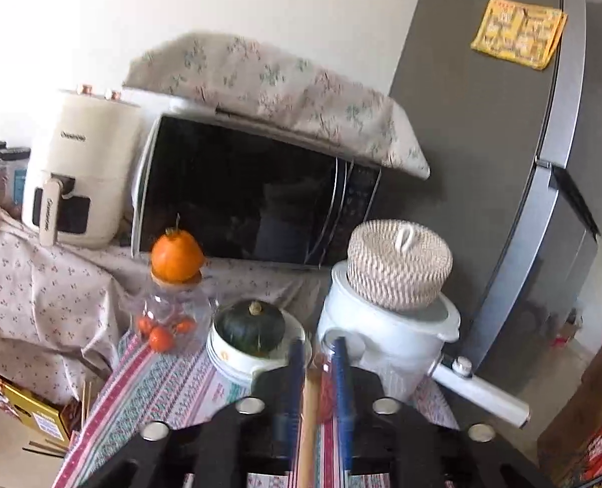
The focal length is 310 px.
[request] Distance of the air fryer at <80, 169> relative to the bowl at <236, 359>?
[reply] Approximately 432 mm
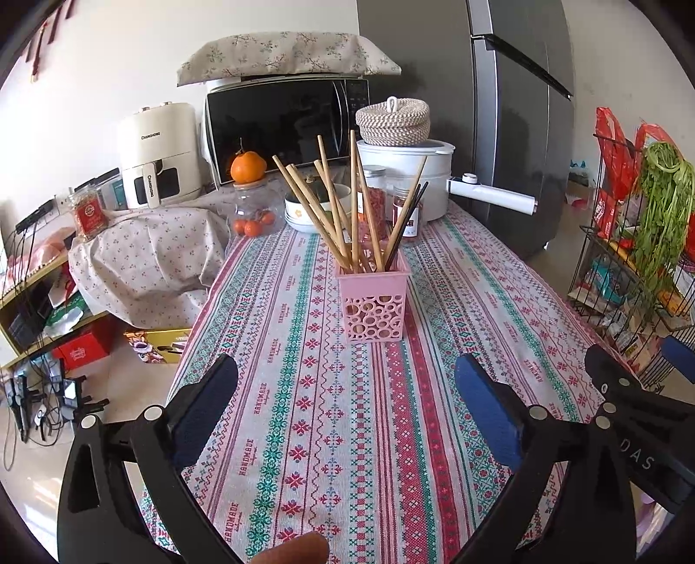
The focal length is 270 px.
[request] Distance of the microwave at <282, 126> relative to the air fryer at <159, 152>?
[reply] Approximately 335 mm
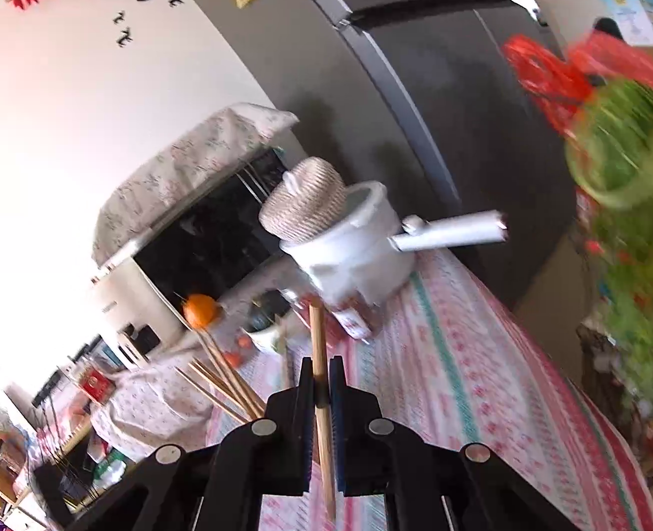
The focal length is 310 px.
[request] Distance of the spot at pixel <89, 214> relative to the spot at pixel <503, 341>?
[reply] Approximately 1221 mm
